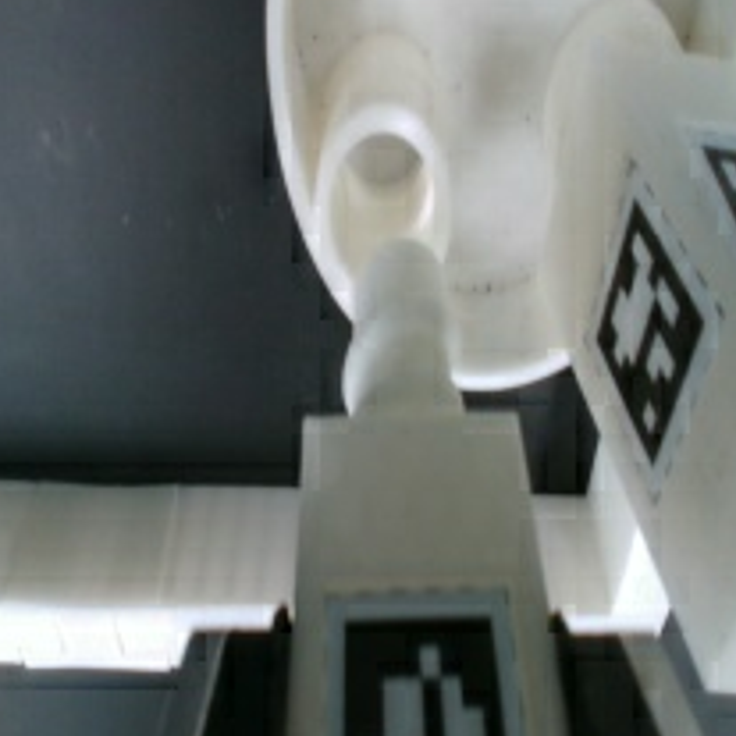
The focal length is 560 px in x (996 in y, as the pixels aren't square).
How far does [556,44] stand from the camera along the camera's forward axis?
137 millimetres

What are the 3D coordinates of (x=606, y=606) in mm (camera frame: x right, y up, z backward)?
(81, -46, -191)

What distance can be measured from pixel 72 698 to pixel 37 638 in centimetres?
8.4

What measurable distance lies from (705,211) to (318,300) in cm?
11.3

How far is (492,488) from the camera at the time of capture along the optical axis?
0.080 meters

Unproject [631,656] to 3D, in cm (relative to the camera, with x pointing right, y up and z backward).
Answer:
(3.5, -2.2, -7.5)

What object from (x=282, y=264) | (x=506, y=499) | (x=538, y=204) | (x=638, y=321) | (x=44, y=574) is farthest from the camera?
(x=44, y=574)

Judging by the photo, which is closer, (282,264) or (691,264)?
(691,264)

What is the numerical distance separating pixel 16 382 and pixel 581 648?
0.620ft

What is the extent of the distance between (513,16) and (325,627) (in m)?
0.099

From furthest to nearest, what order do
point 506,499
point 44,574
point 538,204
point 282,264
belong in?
point 44,574 → point 282,264 → point 538,204 → point 506,499

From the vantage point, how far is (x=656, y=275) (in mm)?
100

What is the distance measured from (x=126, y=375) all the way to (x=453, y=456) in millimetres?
144

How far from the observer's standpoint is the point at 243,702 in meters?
0.075

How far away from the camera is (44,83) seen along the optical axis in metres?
0.153

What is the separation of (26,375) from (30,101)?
61mm

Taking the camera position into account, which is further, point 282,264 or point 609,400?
point 282,264

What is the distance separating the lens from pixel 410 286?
3.82 inches

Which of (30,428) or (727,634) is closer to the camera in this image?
(727,634)

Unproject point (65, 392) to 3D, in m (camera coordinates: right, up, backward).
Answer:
(-0.102, -0.005, -0.194)

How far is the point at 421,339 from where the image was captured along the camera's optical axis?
9.2 cm

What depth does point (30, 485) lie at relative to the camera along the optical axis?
0.688 feet

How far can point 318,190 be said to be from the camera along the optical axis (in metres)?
0.129
